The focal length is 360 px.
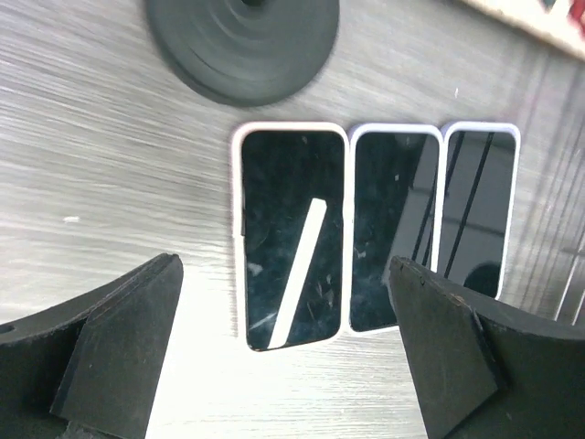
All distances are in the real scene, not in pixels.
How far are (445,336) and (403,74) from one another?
20.4 centimetres

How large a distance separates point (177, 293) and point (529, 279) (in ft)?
1.081

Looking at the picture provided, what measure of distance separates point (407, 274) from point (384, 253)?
0.431 feet

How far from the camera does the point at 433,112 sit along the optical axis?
0.262 meters

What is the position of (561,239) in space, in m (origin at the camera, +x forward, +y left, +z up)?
(0.339, -0.256, -0.017)

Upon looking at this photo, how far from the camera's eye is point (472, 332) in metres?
0.084

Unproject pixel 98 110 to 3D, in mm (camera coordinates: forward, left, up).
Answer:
(189, 104, 59)

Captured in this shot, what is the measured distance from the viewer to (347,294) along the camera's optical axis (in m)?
0.255

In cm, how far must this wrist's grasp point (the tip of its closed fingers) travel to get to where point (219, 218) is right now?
8.7

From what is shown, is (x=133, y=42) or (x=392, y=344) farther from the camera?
(x=392, y=344)

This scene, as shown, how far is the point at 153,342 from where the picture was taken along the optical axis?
118 millimetres

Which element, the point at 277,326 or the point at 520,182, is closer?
the point at 277,326

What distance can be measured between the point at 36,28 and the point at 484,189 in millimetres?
304

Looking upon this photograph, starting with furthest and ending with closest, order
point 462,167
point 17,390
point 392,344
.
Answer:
point 392,344, point 462,167, point 17,390

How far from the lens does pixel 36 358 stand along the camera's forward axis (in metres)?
0.064

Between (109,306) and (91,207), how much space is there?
12.8 centimetres

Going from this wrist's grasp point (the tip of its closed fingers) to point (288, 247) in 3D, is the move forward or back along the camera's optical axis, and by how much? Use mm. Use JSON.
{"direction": "forward", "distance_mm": 84}

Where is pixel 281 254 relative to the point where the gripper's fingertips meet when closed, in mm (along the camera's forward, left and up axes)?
(83, 5, -3)

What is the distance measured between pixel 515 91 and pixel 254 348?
28.3cm

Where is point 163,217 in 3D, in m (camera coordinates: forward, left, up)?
(0.210, 0.076, 0.003)

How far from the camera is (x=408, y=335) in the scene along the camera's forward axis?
129 millimetres

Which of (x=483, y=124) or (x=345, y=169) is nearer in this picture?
(x=345, y=169)

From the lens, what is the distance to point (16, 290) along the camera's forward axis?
19.1 centimetres

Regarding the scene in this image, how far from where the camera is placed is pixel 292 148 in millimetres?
222

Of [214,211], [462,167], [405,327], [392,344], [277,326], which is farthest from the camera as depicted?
[392,344]

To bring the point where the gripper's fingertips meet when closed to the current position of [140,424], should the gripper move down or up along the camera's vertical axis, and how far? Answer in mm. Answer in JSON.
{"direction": "down", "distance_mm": 44}

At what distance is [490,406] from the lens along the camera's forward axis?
0.251 ft
